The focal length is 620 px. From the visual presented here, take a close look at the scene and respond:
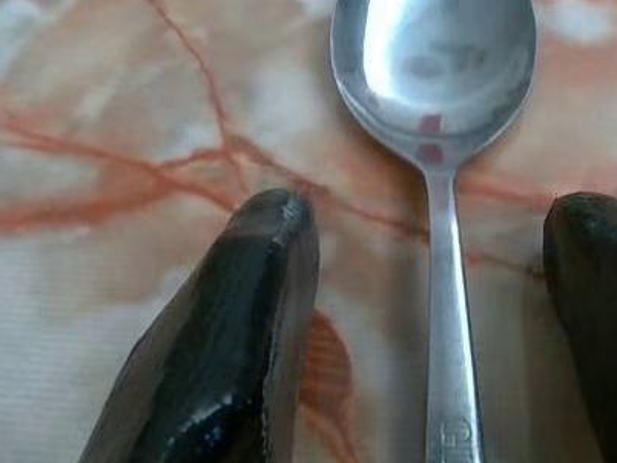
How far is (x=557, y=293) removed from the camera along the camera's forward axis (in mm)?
88

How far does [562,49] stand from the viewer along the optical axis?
12.7 centimetres

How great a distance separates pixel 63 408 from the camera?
100 millimetres

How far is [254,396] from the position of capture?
2.30 inches

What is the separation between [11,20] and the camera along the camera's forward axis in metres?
0.158

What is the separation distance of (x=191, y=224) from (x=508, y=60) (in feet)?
0.228

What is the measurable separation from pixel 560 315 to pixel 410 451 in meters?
0.030

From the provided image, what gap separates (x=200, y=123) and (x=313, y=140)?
0.079 feet

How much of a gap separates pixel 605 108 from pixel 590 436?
6.6 cm

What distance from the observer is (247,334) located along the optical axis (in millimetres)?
62

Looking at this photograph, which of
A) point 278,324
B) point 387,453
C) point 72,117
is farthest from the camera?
point 72,117

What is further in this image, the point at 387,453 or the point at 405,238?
the point at 405,238

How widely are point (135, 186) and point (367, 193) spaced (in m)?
0.045

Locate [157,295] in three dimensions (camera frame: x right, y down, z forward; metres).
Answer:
(-0.026, 0.011, 0.109)

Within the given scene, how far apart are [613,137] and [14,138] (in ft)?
0.401

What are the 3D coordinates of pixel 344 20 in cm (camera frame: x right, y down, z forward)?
(0.8, -4.4, 13.0)

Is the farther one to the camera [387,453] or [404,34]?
[404,34]

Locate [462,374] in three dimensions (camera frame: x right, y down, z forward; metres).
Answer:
(0.022, 0.020, 0.086)

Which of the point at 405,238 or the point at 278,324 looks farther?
the point at 405,238

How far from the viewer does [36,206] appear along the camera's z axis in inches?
4.84

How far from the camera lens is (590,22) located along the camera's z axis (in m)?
0.130

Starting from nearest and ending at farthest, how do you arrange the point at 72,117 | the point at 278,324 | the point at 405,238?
1. the point at 278,324
2. the point at 405,238
3. the point at 72,117

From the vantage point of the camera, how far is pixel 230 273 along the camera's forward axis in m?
0.069
